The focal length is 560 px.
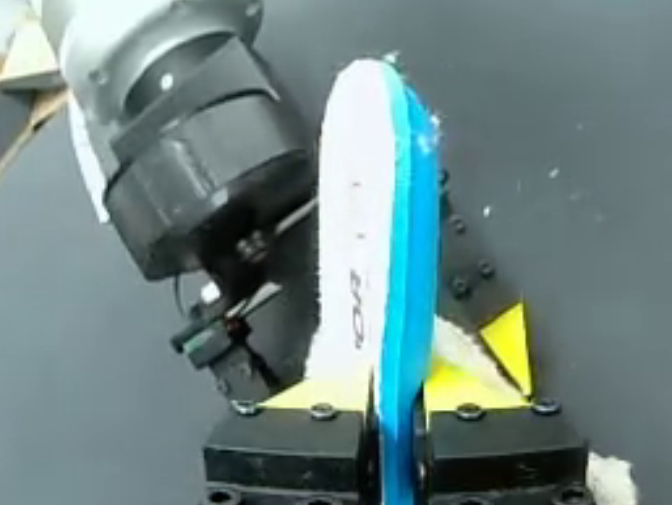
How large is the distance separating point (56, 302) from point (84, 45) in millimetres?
295

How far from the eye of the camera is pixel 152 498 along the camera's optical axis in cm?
29.3

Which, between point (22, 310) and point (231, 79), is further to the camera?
point (22, 310)

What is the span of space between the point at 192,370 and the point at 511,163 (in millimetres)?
215

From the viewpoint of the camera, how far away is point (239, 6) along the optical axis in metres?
0.214

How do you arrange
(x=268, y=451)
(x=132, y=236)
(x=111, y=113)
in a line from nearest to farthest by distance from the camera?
1. (x=268, y=451)
2. (x=132, y=236)
3. (x=111, y=113)

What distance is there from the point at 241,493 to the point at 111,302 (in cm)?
33.7

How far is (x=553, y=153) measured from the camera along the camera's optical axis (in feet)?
0.851

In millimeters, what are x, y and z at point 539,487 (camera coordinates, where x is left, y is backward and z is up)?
(-30, -78, -39)

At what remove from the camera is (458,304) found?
207 millimetres

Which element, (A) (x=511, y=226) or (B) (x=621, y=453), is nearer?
(B) (x=621, y=453)

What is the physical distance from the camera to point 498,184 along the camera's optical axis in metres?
0.268

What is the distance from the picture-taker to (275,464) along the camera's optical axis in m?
0.081

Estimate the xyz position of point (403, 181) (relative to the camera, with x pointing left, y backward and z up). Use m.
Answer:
(-0.012, -0.097, 0.013)

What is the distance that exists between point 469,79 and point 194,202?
21.3cm

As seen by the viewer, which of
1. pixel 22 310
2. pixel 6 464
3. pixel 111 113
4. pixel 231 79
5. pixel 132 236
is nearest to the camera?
pixel 132 236

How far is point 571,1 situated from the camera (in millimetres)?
289

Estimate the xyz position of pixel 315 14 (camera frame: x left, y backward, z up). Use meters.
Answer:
(0.019, -0.406, 0.186)

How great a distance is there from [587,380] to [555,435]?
15.0 cm

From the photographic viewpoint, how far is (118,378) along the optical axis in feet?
1.138

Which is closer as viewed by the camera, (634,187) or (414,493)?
(414,493)

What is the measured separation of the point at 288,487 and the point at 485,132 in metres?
0.243

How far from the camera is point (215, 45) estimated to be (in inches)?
8.16
